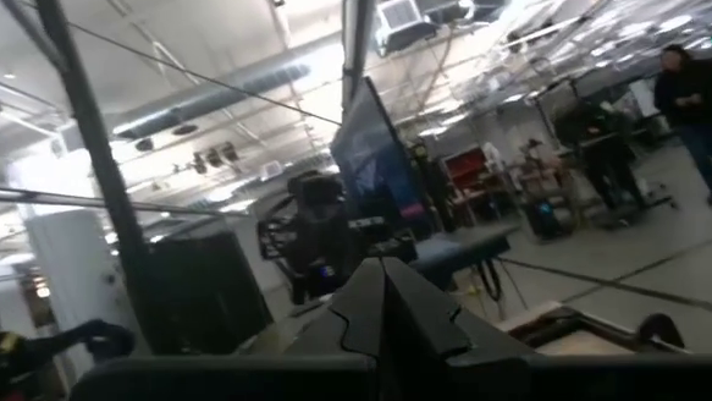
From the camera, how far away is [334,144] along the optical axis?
5.274 feet

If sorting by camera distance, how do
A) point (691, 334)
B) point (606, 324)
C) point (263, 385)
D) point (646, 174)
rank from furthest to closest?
point (646, 174) > point (691, 334) > point (606, 324) > point (263, 385)

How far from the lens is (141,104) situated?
12.199 ft

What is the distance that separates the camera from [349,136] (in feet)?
4.534

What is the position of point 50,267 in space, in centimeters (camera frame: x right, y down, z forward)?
(-284.5, 61.9, 357.3)

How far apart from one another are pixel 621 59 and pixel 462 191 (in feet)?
7.973

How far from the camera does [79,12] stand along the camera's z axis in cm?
257.1

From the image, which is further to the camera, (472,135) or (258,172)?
(472,135)

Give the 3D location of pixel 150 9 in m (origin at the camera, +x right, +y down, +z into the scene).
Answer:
(-1.454, -1.353, 2.756)

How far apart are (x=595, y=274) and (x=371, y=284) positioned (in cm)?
382.6

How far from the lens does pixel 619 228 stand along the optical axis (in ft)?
14.026

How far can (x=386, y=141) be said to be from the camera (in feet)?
3.668

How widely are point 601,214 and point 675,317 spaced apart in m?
2.643

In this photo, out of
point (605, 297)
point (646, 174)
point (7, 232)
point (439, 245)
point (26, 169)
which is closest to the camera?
point (439, 245)

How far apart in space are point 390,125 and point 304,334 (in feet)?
3.397

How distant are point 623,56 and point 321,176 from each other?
5.628 meters

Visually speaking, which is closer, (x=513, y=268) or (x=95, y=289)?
(x=95, y=289)

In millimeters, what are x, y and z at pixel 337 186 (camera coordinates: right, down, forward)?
(-28, -21, 588)

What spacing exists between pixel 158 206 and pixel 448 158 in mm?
3570

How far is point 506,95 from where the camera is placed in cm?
510.9

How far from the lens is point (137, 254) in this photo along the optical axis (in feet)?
2.322

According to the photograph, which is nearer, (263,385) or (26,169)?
(263,385)

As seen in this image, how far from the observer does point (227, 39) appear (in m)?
3.372
